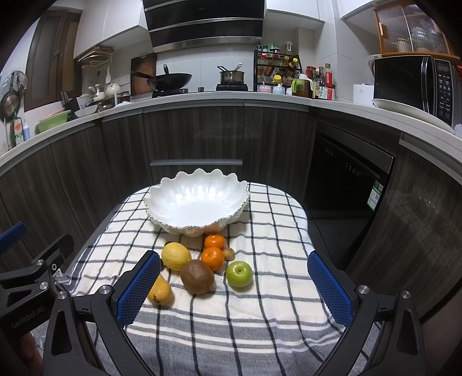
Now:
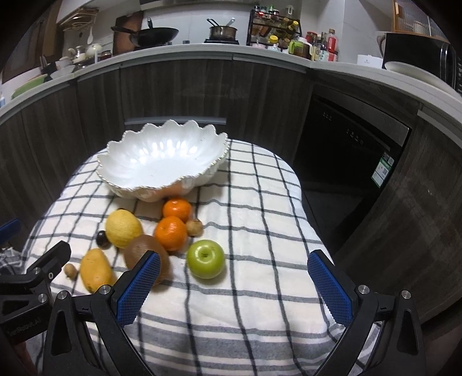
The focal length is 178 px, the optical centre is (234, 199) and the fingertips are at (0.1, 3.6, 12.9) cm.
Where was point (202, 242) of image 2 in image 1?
[237, 262]
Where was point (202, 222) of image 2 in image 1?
[234, 250]
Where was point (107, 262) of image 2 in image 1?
[165, 280]
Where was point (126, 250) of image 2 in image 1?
[182, 271]
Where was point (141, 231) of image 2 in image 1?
[190, 257]
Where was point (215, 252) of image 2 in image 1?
[246, 268]
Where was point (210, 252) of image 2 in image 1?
[242, 269]
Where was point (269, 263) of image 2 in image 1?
[283, 276]
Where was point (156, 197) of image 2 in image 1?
[199, 233]
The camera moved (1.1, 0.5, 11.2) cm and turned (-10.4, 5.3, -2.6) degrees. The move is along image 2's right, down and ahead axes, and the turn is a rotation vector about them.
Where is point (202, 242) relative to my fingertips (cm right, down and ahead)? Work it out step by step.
In image 1: (237, 262)
Lens distortion: small
Corrected for the turn = (237, 262) rotated by (10.4, -5.3, 2.6) degrees = (219, 227)
Parallax in x = 219 - 202 = 17 px
Pixels from centre = 219 - 234 = -15 px
Depth = (focal length * move right - pixels from centre * move ahead) / parallax = (178 * 1.1 - (-15) * 11.2) / 17 = (195.8 - (-168)) / 17 = 363.8 / 17 = 21.4 cm
Right of the camera: about -3.9 cm
Down from the camera: about 5.4 cm
Offset = (right, down, depth) - fingertips = (-3.9, 5.4, 21.4) - (0.1, 3.6, 12.9) = (-4.0, 1.8, 8.5) cm
If I closed now, would that point be between the fingertips? no
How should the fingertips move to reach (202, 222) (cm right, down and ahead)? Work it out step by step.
In image 1: (234, 250)
Lens distortion: too large to triangulate
Depth by eye: about 28.2 cm
Right of the camera = (x - centre x) * depth / focal length = (202 - 234) * 28.2 / 178 = -5.1 cm
Down from the camera = (y - centre y) * depth / focal length = (222 - 199) * 28.2 / 178 = 3.6 cm
Offset = (right, down, depth) - fingertips = (-5.1, 3.6, 28.2) - (0.1, 3.6, 12.9) = (-5.2, 0.0, 15.3) cm
If I closed now, would that point be between the fingertips? no
